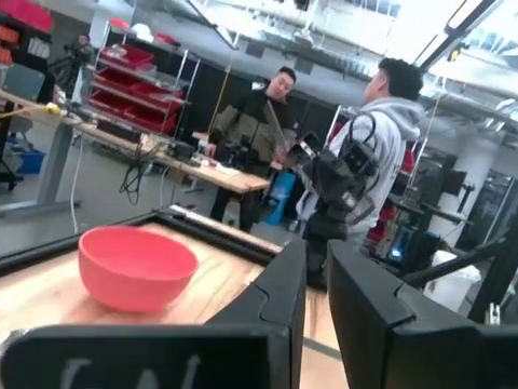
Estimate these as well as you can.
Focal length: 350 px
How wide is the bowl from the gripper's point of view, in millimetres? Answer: 133
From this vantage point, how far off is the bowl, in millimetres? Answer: 505
